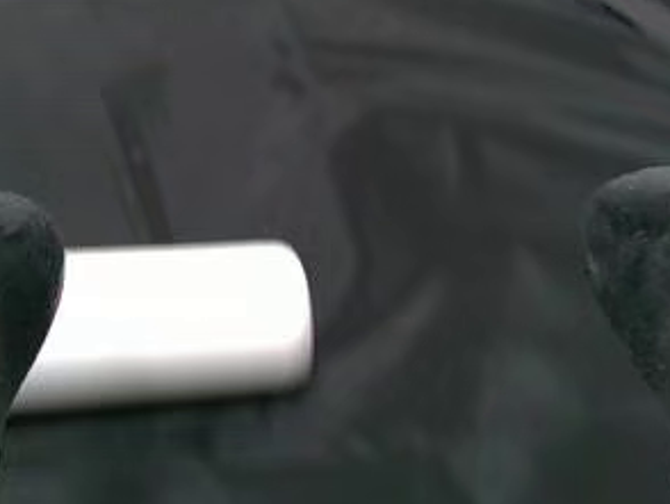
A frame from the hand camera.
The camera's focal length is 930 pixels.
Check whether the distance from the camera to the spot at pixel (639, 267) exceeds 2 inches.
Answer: Yep
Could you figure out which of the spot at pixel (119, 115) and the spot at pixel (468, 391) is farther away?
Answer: The spot at pixel (119, 115)
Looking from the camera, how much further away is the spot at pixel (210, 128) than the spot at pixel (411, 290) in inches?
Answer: Roughly 1.9 inches
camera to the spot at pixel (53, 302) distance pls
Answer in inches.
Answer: Roughly 3.8 inches
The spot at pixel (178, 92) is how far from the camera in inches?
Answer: Roughly 11.0 inches
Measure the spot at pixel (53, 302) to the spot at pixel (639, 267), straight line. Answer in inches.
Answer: Roughly 2.4 inches
